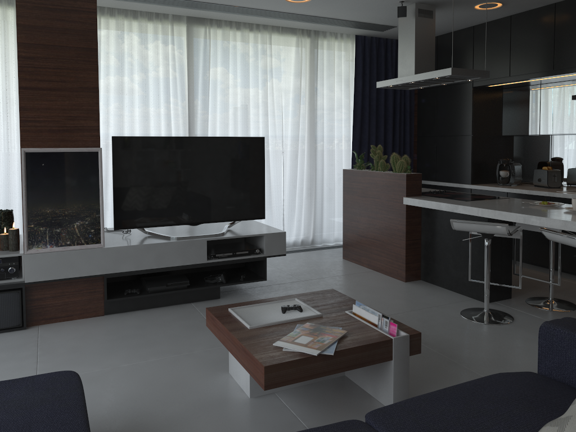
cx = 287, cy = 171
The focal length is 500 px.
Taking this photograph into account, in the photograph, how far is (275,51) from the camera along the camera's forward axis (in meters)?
5.66

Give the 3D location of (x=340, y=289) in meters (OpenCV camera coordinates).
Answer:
(0.44, 1.00, 4.20)

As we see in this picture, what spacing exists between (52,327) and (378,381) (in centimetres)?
224

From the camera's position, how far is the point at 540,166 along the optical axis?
5615 millimetres

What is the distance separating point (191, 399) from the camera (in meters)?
2.39

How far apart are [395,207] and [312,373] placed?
104 inches

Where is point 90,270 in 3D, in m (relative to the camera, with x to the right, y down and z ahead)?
(-1.38, 0.69, 3.46)

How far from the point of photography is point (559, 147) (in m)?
5.41

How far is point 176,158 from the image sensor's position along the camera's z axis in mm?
3895

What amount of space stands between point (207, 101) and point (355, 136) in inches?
75.2

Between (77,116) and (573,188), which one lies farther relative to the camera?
(573,188)

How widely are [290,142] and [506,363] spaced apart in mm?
3588

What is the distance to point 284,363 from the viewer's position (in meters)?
2.01

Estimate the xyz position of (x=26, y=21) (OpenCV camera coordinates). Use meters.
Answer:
(-1.72, -0.99, 3.27)

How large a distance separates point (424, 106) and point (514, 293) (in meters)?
2.90

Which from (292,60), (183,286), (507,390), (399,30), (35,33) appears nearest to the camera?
(507,390)

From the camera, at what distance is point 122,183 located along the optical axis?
12.2 ft

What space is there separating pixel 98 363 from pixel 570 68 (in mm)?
4541

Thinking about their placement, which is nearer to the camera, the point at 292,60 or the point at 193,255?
the point at 193,255

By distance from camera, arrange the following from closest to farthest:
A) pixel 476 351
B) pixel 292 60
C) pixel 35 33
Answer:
pixel 476 351, pixel 35 33, pixel 292 60

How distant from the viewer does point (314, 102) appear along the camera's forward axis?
19.3 ft

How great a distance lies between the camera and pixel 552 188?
512 centimetres

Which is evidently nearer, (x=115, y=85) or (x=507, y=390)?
(x=507, y=390)
